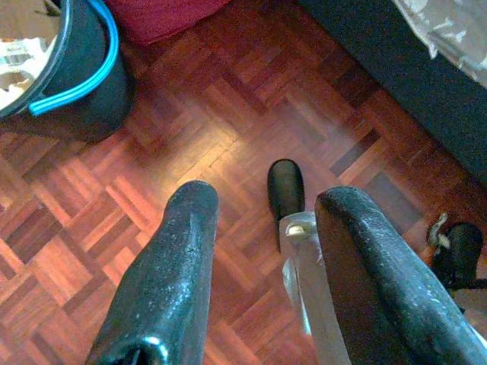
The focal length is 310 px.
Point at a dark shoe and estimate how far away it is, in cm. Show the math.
Location: (284, 178)
Opposite edges: (267, 193), (304, 187)
Apparent size = √((304 - 267)² + (193 - 187)²) = 37 px
Real size ≈ 7.4 cm
Depth = focal length × real size / apparent size = 310 × 7.4 / 37 = 62.0 cm
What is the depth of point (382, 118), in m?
0.633
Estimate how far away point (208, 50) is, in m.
0.662
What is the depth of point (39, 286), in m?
0.679
